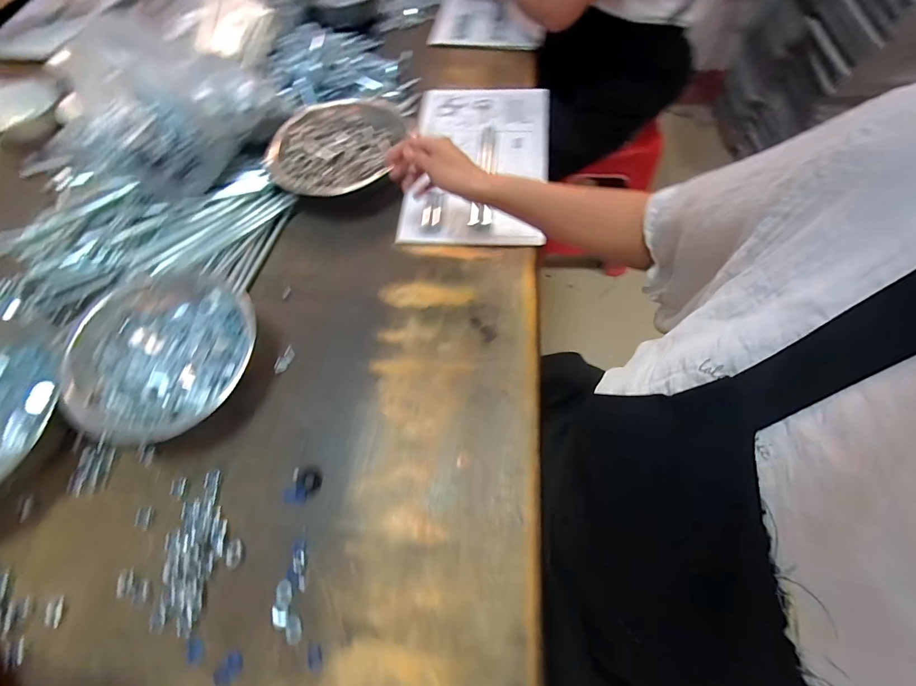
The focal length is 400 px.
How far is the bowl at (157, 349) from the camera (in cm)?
49.9
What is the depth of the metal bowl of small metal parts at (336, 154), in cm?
65.9
